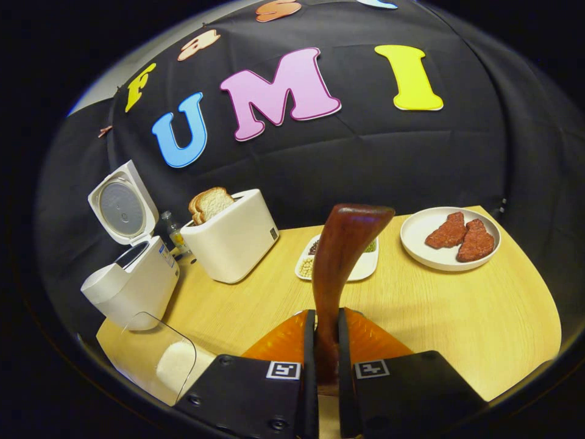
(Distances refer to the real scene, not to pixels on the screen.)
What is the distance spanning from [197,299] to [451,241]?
0.554 meters

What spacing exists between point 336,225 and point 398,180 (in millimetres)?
508

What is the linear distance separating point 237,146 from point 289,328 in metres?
0.636

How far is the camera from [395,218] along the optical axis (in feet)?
1.388

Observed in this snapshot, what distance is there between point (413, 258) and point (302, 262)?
210mm

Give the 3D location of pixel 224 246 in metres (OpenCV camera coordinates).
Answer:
(-0.140, 0.059, 0.375)

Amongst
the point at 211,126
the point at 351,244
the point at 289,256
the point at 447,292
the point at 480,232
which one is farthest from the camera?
the point at 211,126

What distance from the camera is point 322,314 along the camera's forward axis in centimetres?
10.3

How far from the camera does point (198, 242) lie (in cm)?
36.3

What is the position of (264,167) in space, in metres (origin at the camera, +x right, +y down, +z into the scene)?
(-0.096, -0.190, 0.606)

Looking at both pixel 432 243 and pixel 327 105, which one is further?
pixel 327 105

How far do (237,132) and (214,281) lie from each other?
51.7 cm

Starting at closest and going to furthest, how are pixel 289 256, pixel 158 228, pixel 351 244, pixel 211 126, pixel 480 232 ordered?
pixel 351 244 → pixel 480 232 → pixel 289 256 → pixel 211 126 → pixel 158 228

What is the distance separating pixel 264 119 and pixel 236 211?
0.348 m

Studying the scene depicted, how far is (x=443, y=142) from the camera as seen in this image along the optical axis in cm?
37.8

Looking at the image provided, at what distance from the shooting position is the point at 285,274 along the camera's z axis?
378mm

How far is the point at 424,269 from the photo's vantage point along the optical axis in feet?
0.822

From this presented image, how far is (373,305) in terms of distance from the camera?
23.4 centimetres

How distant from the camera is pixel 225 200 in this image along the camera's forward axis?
432 millimetres

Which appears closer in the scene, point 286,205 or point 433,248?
point 433,248

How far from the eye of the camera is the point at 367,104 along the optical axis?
40.9cm

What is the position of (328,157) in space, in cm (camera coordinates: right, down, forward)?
(9.7, -20.4, 52.4)

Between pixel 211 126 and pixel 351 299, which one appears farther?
pixel 211 126
